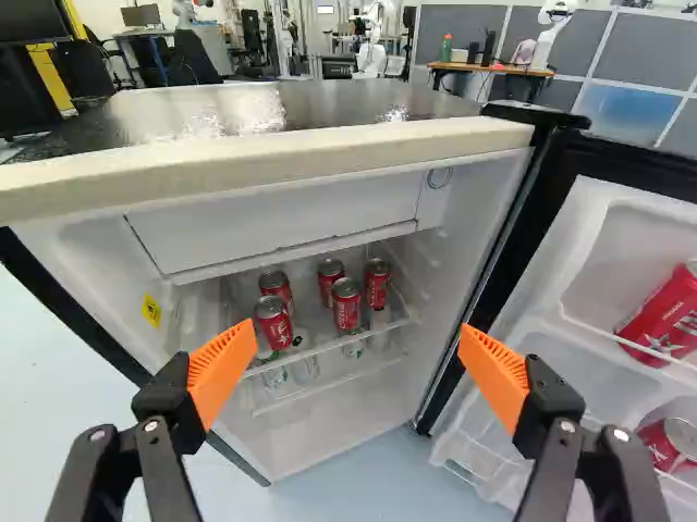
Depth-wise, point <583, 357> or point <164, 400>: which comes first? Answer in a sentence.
Point <164, 400> is nearer the lens.

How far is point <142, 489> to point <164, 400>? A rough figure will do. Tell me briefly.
Approximately 839 millimetres.

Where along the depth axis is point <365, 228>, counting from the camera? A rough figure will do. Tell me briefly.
Roughly 366 millimetres.

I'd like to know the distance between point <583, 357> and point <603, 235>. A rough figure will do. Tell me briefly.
Close to 142 millimetres.

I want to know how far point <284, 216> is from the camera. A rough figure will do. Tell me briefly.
About 302 millimetres from the camera.

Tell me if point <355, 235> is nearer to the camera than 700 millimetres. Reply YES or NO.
YES

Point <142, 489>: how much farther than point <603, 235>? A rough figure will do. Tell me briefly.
Roughly 372 millimetres.

